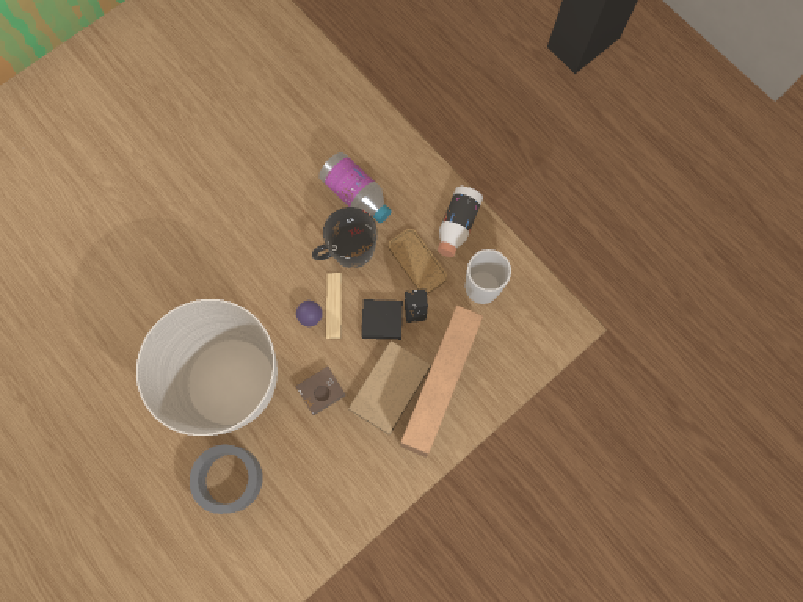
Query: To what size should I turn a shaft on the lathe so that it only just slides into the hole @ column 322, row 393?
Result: 0.026 m
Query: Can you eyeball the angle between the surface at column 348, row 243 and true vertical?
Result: 90°
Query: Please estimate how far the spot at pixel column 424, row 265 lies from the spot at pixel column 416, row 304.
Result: 0.139 m
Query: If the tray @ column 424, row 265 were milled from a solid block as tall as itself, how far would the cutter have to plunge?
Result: 0.008 m
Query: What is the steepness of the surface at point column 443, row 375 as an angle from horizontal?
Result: 0°
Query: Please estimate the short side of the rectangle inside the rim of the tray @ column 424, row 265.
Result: 0.049 m
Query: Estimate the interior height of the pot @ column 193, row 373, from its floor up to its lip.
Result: 0.156 m
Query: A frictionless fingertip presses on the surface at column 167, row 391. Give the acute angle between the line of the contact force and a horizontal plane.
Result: 11°
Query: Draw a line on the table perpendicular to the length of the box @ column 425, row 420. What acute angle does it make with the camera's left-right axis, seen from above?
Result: 22°
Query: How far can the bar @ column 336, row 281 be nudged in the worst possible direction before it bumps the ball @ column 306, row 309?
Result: 0.010 m
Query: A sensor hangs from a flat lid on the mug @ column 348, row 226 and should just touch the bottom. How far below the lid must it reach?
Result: 0.073 m
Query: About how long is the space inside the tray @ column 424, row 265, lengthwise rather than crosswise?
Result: 0.106 m
